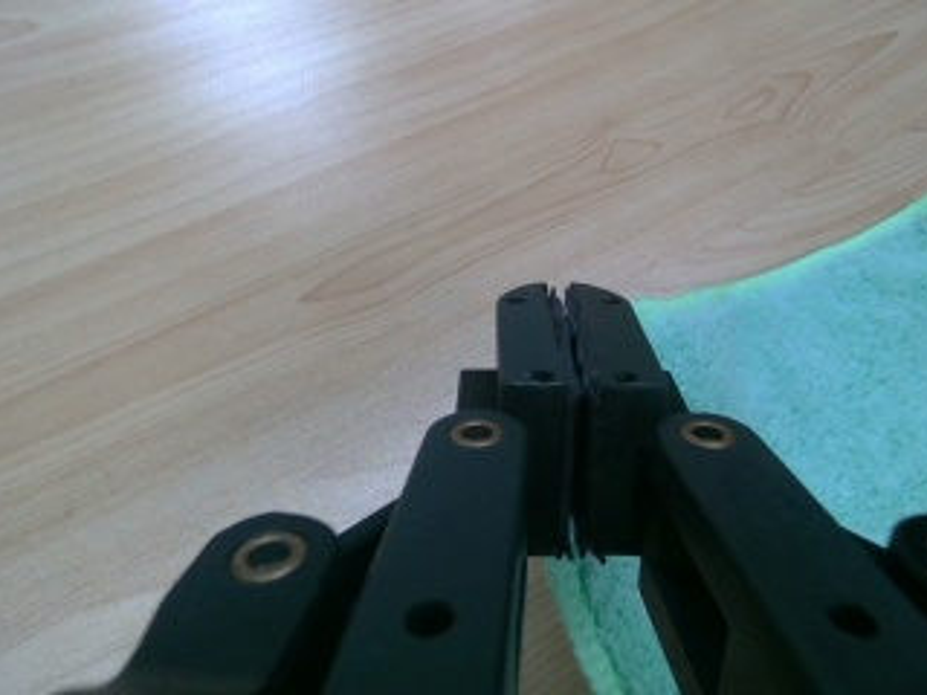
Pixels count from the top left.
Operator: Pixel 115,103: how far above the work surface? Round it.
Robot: 0.00 m.
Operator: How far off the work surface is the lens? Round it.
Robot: 0.18 m.
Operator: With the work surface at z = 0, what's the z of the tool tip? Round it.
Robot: 0.08 m.
